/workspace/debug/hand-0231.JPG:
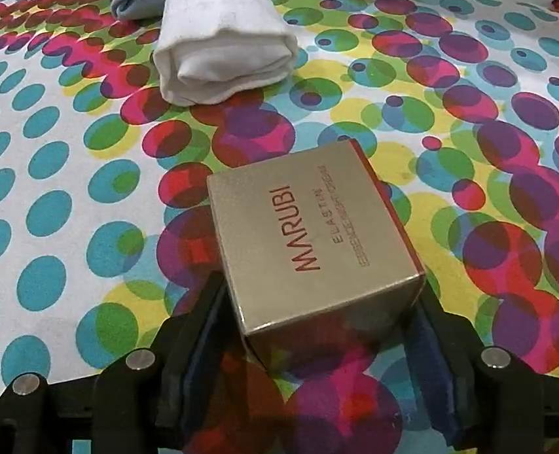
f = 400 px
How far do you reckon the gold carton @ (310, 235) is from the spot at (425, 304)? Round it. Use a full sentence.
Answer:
The segment joining the gold carton @ (310, 235) and the spot at (425, 304) has a length of 3 centimeters.
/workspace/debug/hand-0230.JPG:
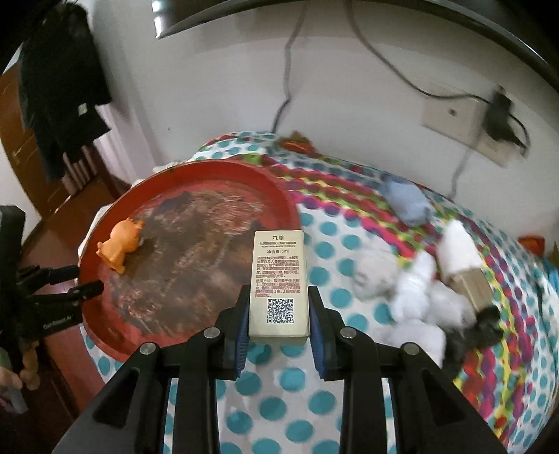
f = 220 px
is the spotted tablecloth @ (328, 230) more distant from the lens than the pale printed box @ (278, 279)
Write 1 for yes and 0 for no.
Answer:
1
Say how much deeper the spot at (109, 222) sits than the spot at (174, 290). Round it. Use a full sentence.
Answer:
In this image, the spot at (109, 222) is behind the spot at (174, 290) by roughly 5 centimeters.
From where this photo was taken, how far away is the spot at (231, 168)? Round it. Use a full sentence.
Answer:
The scene depth at the spot at (231, 168) is 33 centimeters.
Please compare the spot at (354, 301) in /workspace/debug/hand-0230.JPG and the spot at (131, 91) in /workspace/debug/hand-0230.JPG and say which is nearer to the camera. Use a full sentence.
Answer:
Out of the spot at (354, 301) in /workspace/debug/hand-0230.JPG and the spot at (131, 91) in /workspace/debug/hand-0230.JPG, closest to the camera is the spot at (354, 301) in /workspace/debug/hand-0230.JPG.
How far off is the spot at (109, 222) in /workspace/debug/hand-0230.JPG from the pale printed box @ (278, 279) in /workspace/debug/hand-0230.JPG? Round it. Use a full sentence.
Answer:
A straight line from the pale printed box @ (278, 279) in /workspace/debug/hand-0230.JPG to the spot at (109, 222) in /workspace/debug/hand-0230.JPG would be 34 centimeters long.
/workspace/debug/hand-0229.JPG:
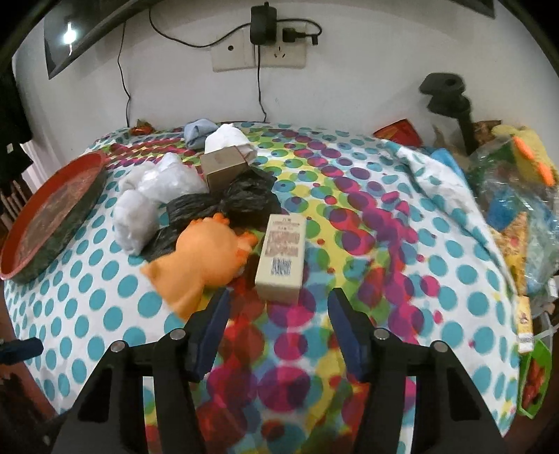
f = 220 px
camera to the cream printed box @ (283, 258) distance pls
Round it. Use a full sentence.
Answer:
Along the camera's viewing axis, the cream printed box @ (283, 258) is 14 centimeters out.
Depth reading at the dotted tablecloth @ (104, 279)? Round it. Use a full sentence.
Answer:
The camera sees the dotted tablecloth @ (104, 279) at a depth of 16 centimeters.
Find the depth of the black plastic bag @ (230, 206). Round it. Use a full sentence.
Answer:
The depth of the black plastic bag @ (230, 206) is 18 centimeters.
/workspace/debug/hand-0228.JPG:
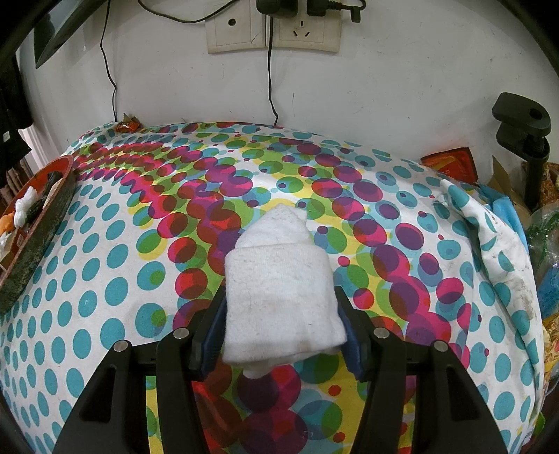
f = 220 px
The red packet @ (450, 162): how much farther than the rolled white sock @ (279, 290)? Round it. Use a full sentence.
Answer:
Measured from the camera, the red packet @ (450, 162) sits behind the rolled white sock @ (279, 290) by 11 centimeters.
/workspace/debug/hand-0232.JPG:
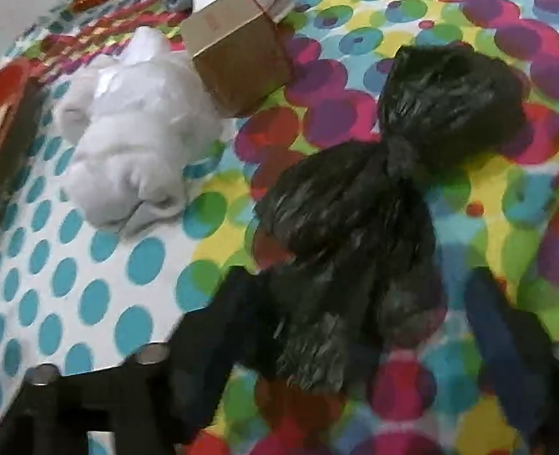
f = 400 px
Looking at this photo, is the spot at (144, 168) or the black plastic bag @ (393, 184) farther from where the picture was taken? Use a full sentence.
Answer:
Comparing the black plastic bag @ (393, 184) and the spot at (144, 168), the more distant object is the spot at (144, 168).
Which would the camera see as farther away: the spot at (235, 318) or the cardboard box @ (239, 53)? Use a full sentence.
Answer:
Measured from the camera, the farther of the spot at (235, 318) and the cardboard box @ (239, 53) is the cardboard box @ (239, 53).
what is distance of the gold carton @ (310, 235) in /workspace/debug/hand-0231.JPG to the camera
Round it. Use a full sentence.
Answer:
From where the picture was taken, the gold carton @ (310, 235) in /workspace/debug/hand-0231.JPG is about 9 centimeters away.
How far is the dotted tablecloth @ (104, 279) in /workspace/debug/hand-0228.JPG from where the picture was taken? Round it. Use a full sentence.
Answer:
The dotted tablecloth @ (104, 279) in /workspace/debug/hand-0228.JPG lies at roughly 13 centimeters from the camera.
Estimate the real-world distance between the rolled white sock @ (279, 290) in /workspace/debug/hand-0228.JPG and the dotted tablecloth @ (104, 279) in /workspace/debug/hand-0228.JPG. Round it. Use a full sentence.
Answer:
The straight-line distance between the rolled white sock @ (279, 290) in /workspace/debug/hand-0228.JPG and the dotted tablecloth @ (104, 279) in /workspace/debug/hand-0228.JPG is 15 centimeters.
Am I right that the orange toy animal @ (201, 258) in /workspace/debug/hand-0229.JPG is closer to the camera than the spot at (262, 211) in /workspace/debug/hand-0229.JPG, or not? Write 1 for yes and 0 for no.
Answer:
1
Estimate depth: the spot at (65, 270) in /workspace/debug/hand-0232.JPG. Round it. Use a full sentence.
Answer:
Looking through the camera, the spot at (65, 270) in /workspace/debug/hand-0232.JPG is about 21 centimeters away.
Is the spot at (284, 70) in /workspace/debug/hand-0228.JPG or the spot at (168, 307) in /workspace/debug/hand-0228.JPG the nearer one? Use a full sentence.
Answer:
Looking at the spot at (284, 70) in /workspace/debug/hand-0228.JPG and the spot at (168, 307) in /workspace/debug/hand-0228.JPG, the camera sits closer to the spot at (168, 307) in /workspace/debug/hand-0228.JPG.
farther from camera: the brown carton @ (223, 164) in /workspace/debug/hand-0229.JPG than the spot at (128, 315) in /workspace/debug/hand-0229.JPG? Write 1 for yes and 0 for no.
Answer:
1
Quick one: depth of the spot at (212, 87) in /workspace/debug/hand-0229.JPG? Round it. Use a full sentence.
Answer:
The distance between the lens and the spot at (212, 87) in /workspace/debug/hand-0229.JPG is 33 centimeters.
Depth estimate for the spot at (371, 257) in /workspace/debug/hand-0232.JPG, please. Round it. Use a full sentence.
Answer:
The estimated depth of the spot at (371, 257) in /workspace/debug/hand-0232.JPG from the camera is 12 centimeters.
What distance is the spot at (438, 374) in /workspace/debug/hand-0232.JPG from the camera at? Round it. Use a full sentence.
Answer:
The spot at (438, 374) in /workspace/debug/hand-0232.JPG sits 11 centimeters from the camera.
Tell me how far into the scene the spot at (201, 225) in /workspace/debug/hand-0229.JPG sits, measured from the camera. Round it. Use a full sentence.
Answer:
The picture puts the spot at (201, 225) in /workspace/debug/hand-0229.JPG at a depth of 14 centimeters.
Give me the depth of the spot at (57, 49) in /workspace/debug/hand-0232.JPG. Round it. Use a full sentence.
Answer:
Looking through the camera, the spot at (57, 49) in /workspace/debug/hand-0232.JPG is about 41 centimeters away.
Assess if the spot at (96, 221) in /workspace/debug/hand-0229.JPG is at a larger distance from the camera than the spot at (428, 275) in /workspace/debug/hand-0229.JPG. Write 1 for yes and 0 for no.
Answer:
1
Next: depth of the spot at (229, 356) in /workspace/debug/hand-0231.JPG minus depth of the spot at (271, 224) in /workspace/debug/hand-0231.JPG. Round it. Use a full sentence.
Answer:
The depth of the spot at (229, 356) in /workspace/debug/hand-0231.JPG exceeds that of the spot at (271, 224) in /workspace/debug/hand-0231.JPG by 3 centimeters.
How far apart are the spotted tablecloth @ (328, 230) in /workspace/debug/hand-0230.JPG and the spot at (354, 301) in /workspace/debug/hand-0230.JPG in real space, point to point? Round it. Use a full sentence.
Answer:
The straight-line distance between the spotted tablecloth @ (328, 230) in /workspace/debug/hand-0230.JPG and the spot at (354, 301) in /workspace/debug/hand-0230.JPG is 10 centimeters.
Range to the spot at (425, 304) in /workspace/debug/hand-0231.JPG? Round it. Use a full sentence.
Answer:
Relative to the camera, the spot at (425, 304) in /workspace/debug/hand-0231.JPG sits at a depth of 9 centimeters.
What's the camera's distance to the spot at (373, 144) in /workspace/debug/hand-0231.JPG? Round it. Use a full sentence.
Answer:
The depth of the spot at (373, 144) in /workspace/debug/hand-0231.JPG is 16 centimeters.
